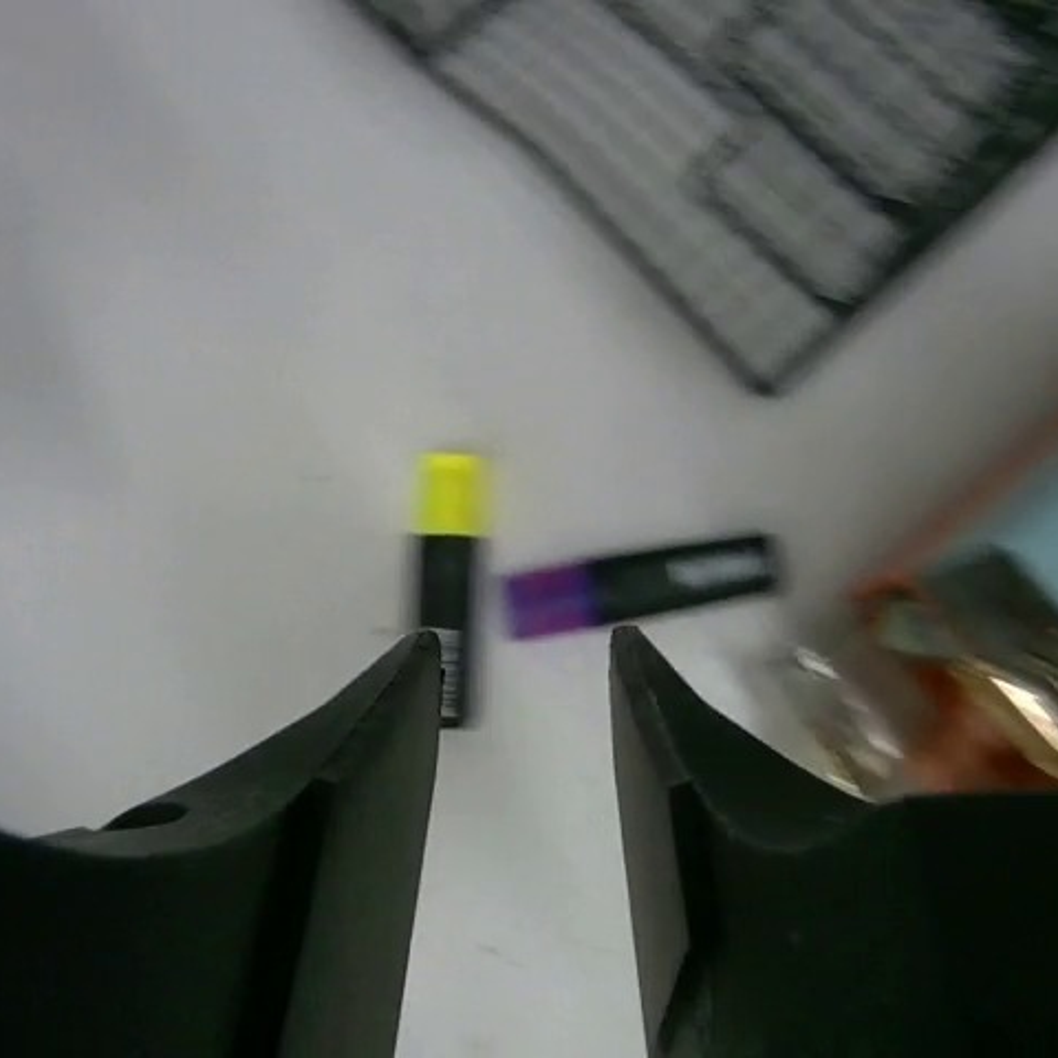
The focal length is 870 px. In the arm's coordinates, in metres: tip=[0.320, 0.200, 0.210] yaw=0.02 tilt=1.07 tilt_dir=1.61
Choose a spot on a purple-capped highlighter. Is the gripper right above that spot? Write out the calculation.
Purple-capped highlighter: pixel (611, 589)
Going straight down, the gripper lands at: (562, 684)
Error right in the image ≈ 0.019 m
Error up in the image ≈ 0.034 m
Image right, in the arm's axes = (cos(yaw), sin(yaw)) = (cos(0.02), sin(0.02)) = (1.000, 0.020)
Image up, in the arm's axes = (-sin(yaw), cos(yaw)) = (-0.020, 1.000)
Move = error right · image right + error up · image up = 0.019 · (1.000, 0.020) + 0.034 · (-0.020, 1.000) = (0.018, 0.034) m
Goal = tip + move = (0.320, 0.200) + (0.018, 0.034) = (0.338, 0.234) m
Distance to move = √(0.018² + 0.034²) = 0.038 m
Lined up (within 0.02 m)? 0.038 ≥ 0.02, so no
